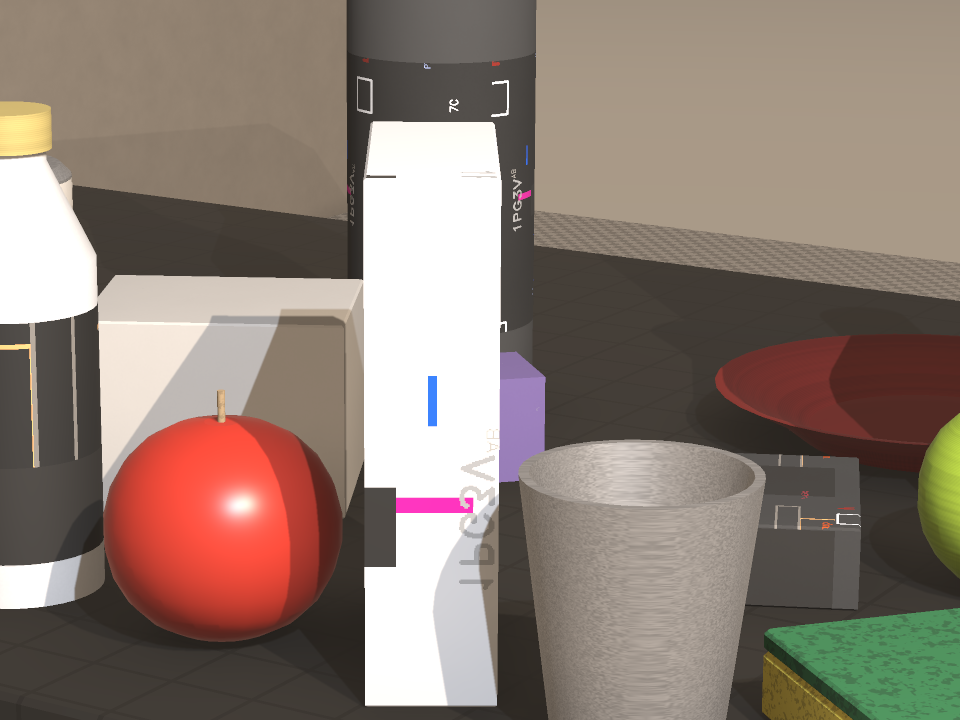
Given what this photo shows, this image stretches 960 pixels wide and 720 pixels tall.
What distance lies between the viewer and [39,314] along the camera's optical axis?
0.945 m

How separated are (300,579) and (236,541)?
0.027 meters

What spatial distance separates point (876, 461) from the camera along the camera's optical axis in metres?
1.128

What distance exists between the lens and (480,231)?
0.845m

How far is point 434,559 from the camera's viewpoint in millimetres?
869

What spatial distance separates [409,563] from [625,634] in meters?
0.085

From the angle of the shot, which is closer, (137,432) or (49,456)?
(49,456)

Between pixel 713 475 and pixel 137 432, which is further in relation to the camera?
pixel 137 432

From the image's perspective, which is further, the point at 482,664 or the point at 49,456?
the point at 49,456

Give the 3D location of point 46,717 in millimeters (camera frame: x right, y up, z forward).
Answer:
(-131, -108, 882)

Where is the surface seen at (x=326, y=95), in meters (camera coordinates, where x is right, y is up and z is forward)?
(-0.320, 0.551, 6.095)

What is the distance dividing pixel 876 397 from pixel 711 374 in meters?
0.083

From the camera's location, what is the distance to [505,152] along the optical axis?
1.158 meters

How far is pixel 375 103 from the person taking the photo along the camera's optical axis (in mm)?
1153

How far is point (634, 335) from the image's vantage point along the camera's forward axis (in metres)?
1.341

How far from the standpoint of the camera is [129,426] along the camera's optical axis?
3.477ft

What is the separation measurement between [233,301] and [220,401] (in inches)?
6.34
